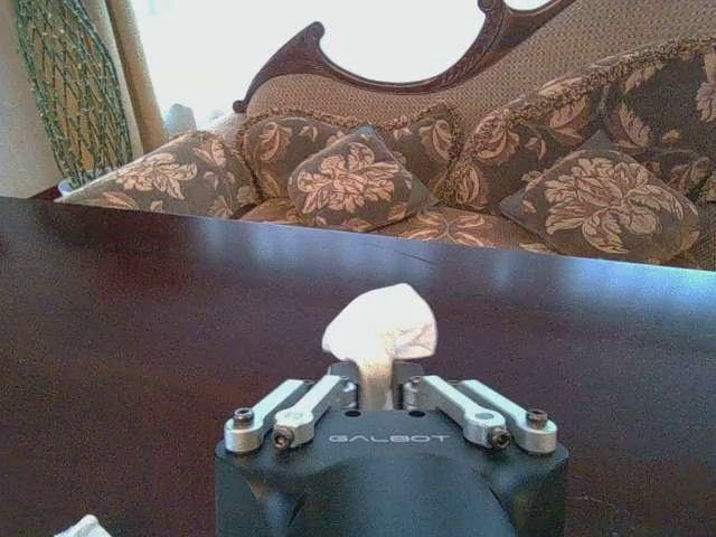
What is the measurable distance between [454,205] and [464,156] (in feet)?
0.48

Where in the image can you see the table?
[134, 323]

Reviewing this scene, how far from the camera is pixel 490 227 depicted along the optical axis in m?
1.20

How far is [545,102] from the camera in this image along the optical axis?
1198 mm

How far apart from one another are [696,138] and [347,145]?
0.90m

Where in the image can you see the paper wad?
[382,327]

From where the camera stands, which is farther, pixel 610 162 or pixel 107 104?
pixel 107 104

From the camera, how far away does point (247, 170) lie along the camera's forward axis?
1434mm

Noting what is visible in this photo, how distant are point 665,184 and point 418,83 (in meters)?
0.81

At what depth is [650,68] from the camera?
1077 millimetres

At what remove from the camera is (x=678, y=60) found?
1055 millimetres

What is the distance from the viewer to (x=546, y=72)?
1.31 m

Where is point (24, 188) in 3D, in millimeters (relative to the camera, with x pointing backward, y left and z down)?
(-2354, 1786, -447)

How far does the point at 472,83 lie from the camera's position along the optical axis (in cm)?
141.5

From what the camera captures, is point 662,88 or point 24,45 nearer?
point 662,88

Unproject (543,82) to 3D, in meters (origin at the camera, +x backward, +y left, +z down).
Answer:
(-1.306, -0.571, -0.567)

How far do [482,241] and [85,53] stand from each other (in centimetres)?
154.3

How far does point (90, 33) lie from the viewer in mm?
1577
